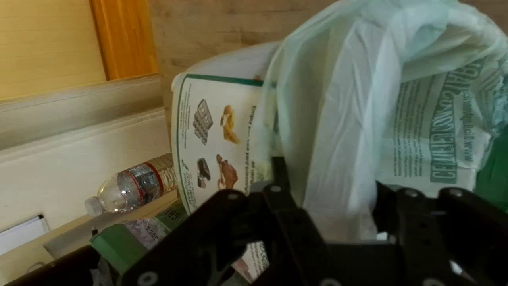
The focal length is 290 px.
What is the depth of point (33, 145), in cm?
145.3
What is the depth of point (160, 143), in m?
2.046
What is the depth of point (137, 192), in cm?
43.8
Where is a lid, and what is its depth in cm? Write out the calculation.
Position in the image: (92, 203)
Edge pixels: (89, 198), (97, 215)
Apparent size = sqrt((97 - 89)^2 + (215 - 198)^2) = 19 px
Actual size ≈ 2.8 cm
Depth = focal length * actual size / apparent size = 290 * 2.8 / 19 = 42.7 cm
